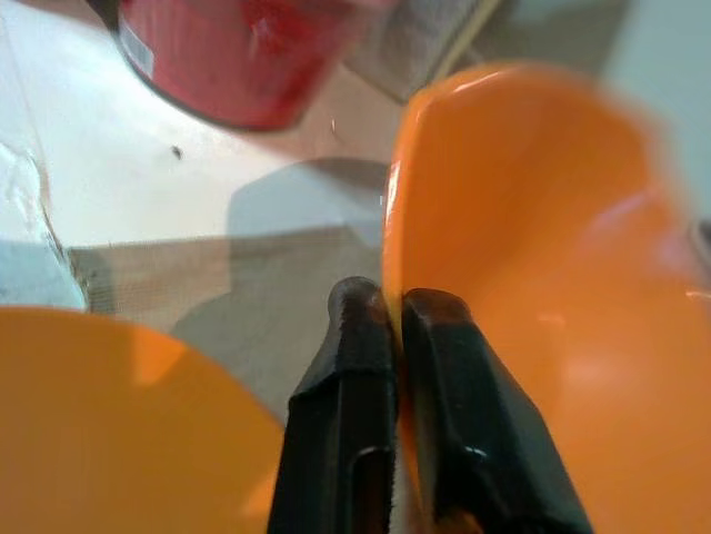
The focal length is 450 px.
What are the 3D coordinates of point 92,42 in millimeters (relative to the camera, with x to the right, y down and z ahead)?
(-135, -116, 225)

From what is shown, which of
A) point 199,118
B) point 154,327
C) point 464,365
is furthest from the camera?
point 199,118

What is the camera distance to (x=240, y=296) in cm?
17.6

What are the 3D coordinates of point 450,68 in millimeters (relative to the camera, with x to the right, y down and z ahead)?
(68, -147, 324)

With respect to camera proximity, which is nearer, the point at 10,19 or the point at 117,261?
the point at 117,261

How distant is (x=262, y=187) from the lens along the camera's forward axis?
0.736ft

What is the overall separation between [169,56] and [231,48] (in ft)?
0.111

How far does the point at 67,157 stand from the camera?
0.581 feet

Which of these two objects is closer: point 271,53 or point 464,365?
point 464,365

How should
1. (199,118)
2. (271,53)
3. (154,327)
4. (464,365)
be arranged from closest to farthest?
(464,365)
(154,327)
(271,53)
(199,118)

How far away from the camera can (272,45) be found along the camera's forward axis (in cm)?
19.1

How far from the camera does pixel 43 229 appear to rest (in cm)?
15.3

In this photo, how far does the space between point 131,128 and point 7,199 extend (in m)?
0.068

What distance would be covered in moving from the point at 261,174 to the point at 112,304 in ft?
0.351

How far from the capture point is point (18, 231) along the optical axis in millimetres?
148

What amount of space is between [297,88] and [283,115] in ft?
0.065

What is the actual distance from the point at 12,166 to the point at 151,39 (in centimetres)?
8.6

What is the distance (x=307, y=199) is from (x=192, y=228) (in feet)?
0.223

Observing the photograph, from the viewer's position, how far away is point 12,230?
14.8 cm

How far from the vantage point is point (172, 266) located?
17.0cm

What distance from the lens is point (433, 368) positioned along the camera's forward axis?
2.71 inches

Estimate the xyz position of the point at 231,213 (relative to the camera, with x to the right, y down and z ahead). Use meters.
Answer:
(-0.058, -0.026, 0.203)

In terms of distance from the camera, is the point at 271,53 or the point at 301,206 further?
the point at 301,206
